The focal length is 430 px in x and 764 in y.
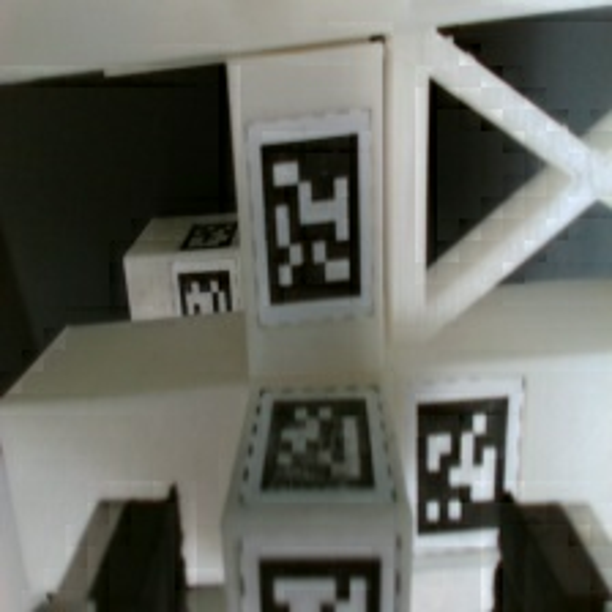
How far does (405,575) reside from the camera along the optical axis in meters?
0.07

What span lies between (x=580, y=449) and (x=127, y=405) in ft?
0.33

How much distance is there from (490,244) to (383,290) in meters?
0.02

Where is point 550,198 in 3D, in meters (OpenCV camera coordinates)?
(0.050, -0.012, 0.089)

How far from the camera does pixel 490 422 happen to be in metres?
0.09

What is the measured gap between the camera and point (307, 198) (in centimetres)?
8.8

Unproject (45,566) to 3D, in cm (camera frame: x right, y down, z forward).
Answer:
(-6.5, 3.7, 10.6)

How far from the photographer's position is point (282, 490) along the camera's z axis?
7.1 centimetres

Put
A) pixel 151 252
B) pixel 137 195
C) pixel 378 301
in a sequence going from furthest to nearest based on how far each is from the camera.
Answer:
pixel 137 195
pixel 151 252
pixel 378 301

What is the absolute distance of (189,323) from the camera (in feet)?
0.39

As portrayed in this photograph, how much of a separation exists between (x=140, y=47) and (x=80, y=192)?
130 millimetres

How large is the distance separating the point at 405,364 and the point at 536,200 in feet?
0.11

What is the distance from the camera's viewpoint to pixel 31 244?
19.8 centimetres

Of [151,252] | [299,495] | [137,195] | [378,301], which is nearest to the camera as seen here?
[299,495]

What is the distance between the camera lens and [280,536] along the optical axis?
6.8cm

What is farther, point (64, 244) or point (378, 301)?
point (64, 244)

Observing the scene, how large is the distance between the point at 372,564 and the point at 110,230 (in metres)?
0.17

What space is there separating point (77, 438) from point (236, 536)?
53mm

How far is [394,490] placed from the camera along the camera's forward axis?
6.9cm

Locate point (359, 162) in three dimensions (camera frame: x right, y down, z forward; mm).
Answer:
(10, -16, 88)

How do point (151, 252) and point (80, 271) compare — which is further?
point (80, 271)

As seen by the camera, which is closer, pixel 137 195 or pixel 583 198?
pixel 583 198

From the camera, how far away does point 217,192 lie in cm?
18.9
